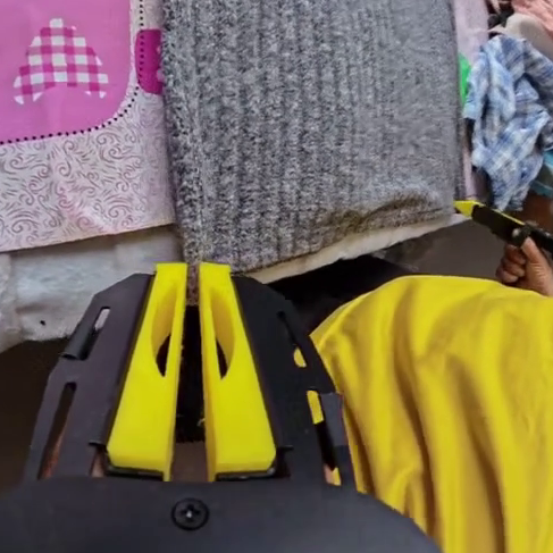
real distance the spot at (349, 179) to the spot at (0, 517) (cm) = 27.4
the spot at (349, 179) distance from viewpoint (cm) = 25.4
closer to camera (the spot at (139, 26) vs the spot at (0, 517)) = spot at (0, 517)
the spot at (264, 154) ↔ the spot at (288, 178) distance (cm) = 2.6
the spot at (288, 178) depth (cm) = 21.4
